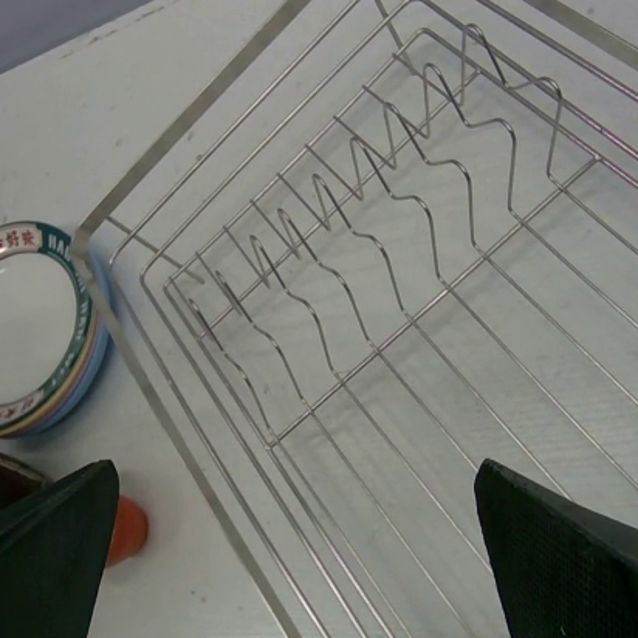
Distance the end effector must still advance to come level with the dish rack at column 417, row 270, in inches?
About 9.7 inches

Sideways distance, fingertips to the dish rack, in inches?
Right by 3.3 inches

